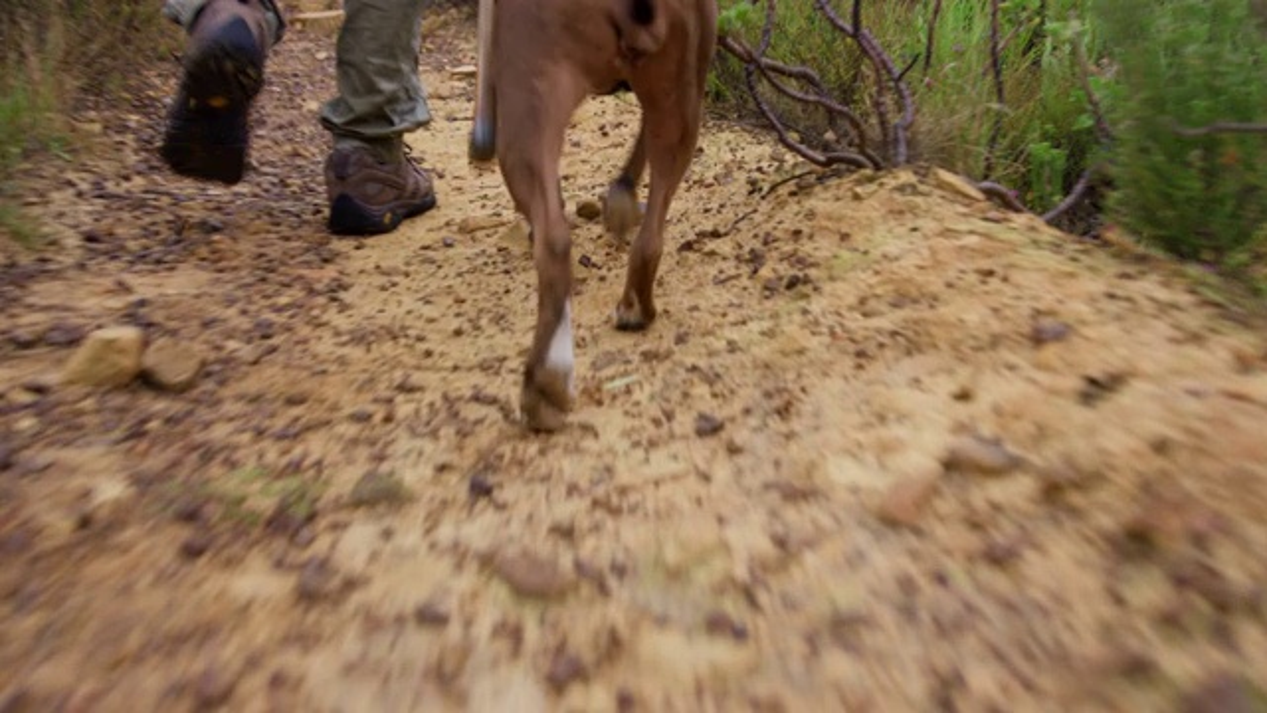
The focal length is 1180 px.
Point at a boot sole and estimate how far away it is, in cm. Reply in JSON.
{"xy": [214, 109], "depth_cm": 201.0}
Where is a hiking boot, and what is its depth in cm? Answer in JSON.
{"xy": [373, 191], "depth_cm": 231.1}
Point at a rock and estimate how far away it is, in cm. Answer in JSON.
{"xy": [105, 357], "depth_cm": 141.3}
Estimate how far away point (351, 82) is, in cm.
226.7
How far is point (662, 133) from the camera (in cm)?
160.1
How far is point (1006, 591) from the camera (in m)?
0.993
